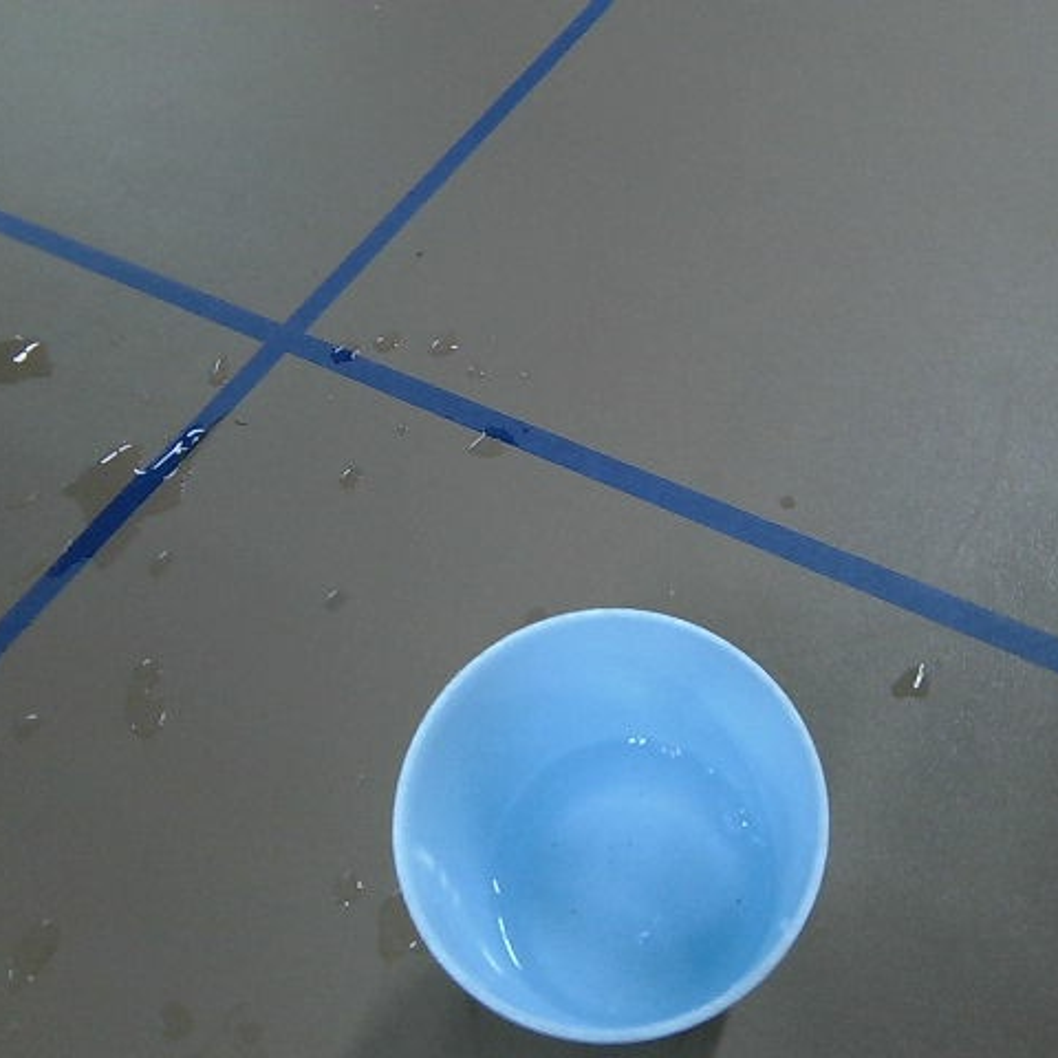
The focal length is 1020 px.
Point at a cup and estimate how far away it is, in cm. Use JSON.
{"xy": [609, 832], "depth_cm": 24.8}
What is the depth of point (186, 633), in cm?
30.3
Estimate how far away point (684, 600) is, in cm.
29.1
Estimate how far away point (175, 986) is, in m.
0.248
